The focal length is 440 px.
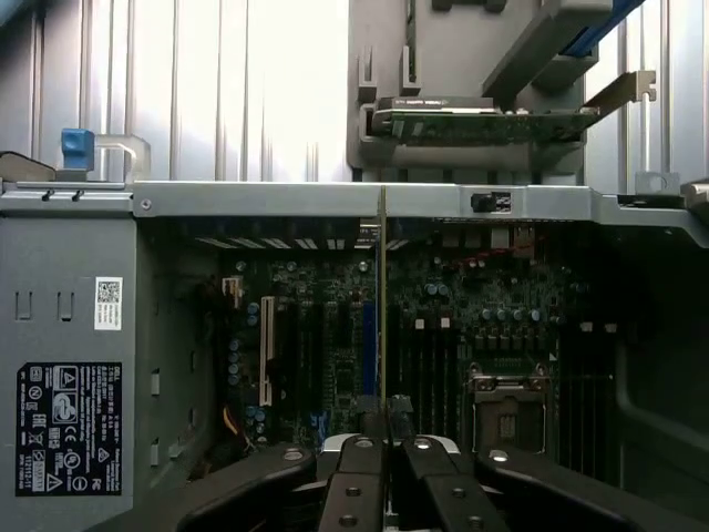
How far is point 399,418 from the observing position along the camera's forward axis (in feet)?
0.44

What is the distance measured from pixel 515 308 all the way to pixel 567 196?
0.17 m

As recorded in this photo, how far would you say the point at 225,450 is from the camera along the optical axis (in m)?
0.29

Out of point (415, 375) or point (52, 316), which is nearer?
point (52, 316)

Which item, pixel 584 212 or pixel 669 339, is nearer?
pixel 584 212

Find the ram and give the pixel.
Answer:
(383, 298)

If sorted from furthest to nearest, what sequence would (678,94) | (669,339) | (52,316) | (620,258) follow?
(678,94), (620,258), (669,339), (52,316)

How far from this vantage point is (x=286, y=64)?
1.246ft

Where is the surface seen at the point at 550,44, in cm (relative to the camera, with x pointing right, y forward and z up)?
(12.9, 28.3, 14.9)

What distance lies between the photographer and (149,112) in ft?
1.23

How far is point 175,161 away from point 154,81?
7.3 cm

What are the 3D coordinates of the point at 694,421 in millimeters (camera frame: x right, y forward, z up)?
(228, 288, -100)

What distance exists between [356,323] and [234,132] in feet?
0.64

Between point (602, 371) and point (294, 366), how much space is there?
10.12 inches

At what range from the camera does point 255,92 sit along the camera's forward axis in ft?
1.24

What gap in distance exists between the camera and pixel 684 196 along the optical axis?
232mm

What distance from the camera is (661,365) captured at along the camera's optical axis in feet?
1.04

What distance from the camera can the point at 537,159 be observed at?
1.241 ft
